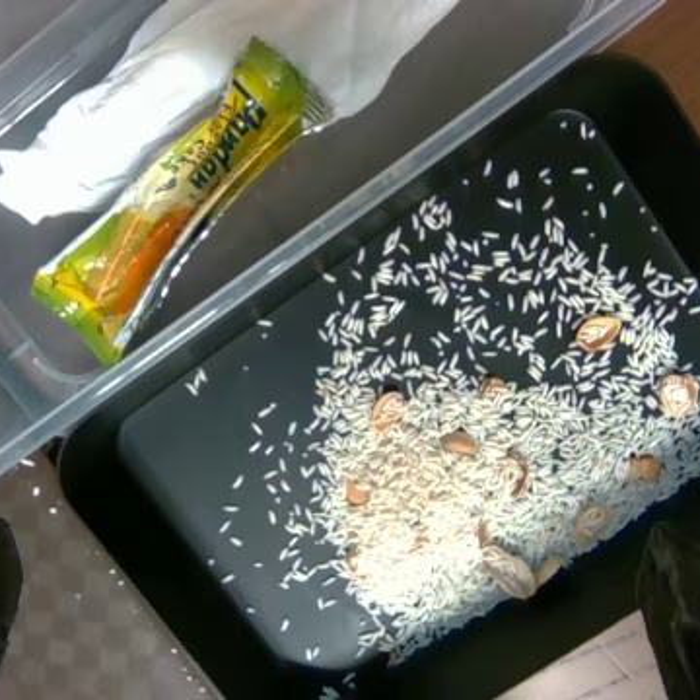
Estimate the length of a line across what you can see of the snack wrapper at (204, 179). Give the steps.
Physical span ≈ 13.3 cm
Endpoints: (70, 323), (301, 76)
Span in pixels = √((301 − 70)² + (323 − 76)²) = 338 px
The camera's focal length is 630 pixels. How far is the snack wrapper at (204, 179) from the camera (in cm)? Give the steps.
Distance = focal length × physical span ÷ span in pixels = 630 × 13.3 ÷ 338 = 24.8 cm
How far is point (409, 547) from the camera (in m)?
0.283
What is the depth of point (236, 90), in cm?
23.2
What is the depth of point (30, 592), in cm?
29.2
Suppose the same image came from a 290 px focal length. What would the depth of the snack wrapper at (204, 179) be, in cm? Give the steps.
Distance = focal length × physical span ÷ span in pixels = 290 × 13.3 ÷ 338 = 11.4 cm
